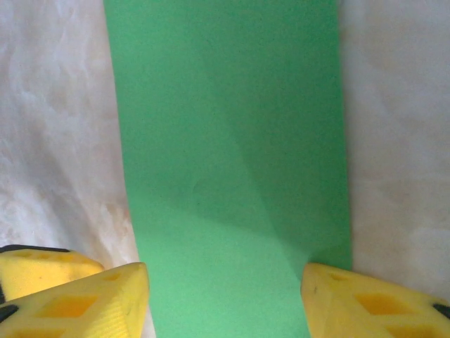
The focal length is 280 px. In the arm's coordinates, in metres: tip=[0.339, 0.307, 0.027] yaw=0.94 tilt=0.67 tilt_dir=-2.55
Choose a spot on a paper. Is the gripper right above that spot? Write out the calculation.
Paper: at (232, 162)
Where the gripper would land: (249, 258)
Offset right in the picture: about -0.007 m
Offset up in the picture: about 0.037 m
Picture right, in the arm's axes = (cos(yaw), sin(yaw)) = (cos(0.94), sin(0.94)) = (0.590, 0.808)
Picture up, in the arm's axes = (-sin(yaw), cos(yaw)) = (-0.808, 0.590)
Move = offset right * picture right + offset up * picture up = -0.007 * (0.590, 0.808) + 0.037 * (-0.808, 0.590) = (-0.034, 0.016) m
Target = tip + move = (0.339, 0.307) + (-0.034, 0.016) = (0.305, 0.323) m
Length of the move = sqrt((-0.034)^2 + 0.016^2) = 0.038 m
Lined up (within 0.02 m)? 0.038 >= 0.02, so no
